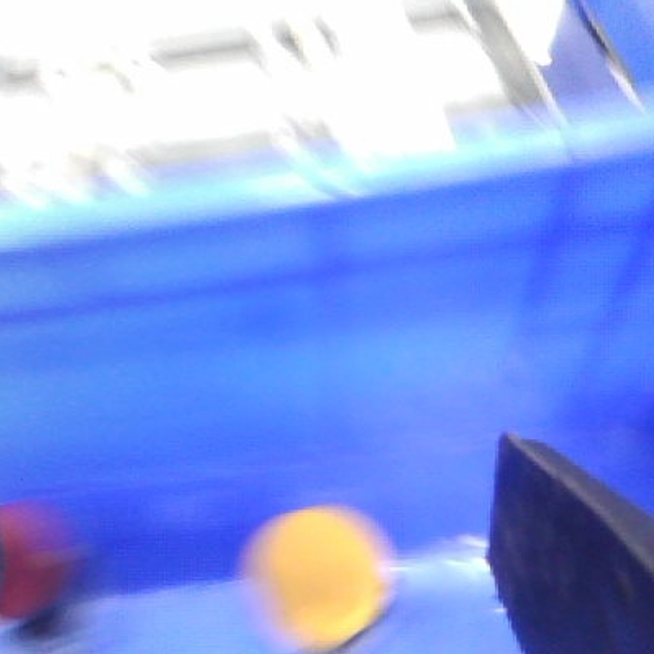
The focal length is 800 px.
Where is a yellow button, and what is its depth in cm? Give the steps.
Pixel: (315, 561)
Edge pixels: (285, 515), (361, 629)
Apparent span = √((361 - 285)² + (629 - 515)²) = 137 px
Actual span ≈ 3.8 cm
Distance = focal length × actual span / apparent span = 800 × 3.8 / 137 = 22.2 cm
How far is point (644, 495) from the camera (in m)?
0.312
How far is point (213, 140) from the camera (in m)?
0.511
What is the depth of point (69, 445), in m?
0.309
